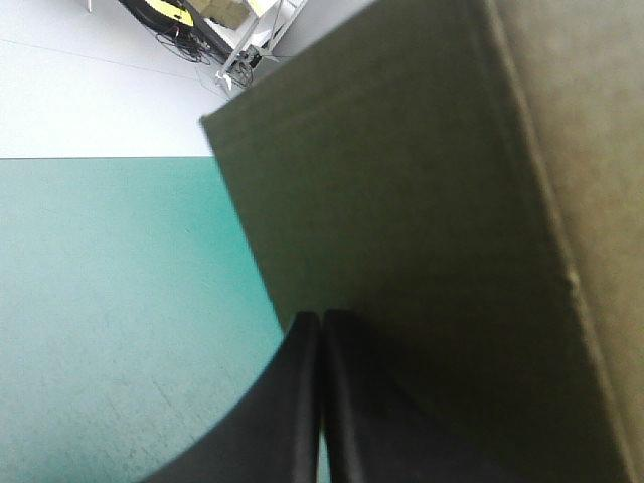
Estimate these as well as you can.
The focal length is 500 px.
Prompt: What's the camera's distance to the spot at x=553, y=343?
Response: Approximately 80 millimetres.

Prompt: depth of the spot at x=508, y=238
Response: Approximately 79 millimetres.

Prompt: depth from camera for the spot at x=498, y=282
Response: Approximately 83 millimetres.

Prompt: Next, the distance between the spot at x=553, y=343 and the spot at x=508, y=238.
Response: Approximately 18 millimetres.

Prompt: What distance separates the spot at x=295, y=399 from the camera?
Response: Approximately 79 millimetres.

Prompt: Would you say the spot at x=587, y=343 lies more than 100 millimetres from where the camera is?
Response: No.

